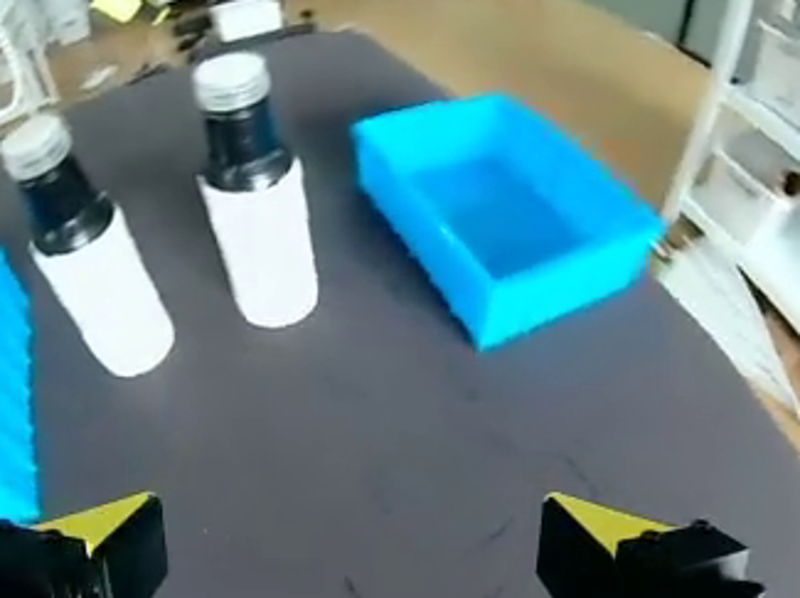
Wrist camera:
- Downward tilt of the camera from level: 50 deg
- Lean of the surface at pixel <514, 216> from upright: 88 deg
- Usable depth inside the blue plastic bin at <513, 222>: 69 mm
